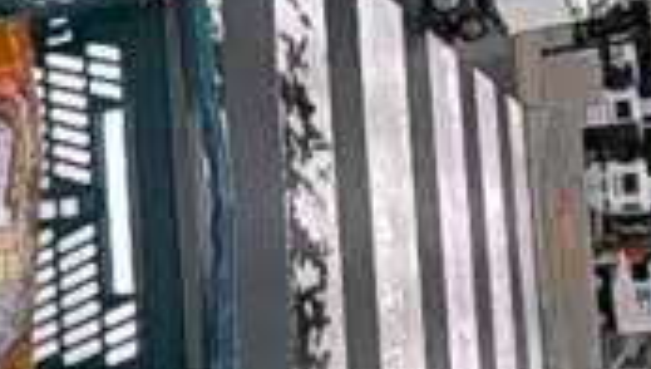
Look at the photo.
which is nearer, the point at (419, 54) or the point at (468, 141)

point at (419, 54)

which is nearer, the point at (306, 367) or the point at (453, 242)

point at (306, 367)

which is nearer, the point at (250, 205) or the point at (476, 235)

point at (250, 205)

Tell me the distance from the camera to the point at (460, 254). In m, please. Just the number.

4.28

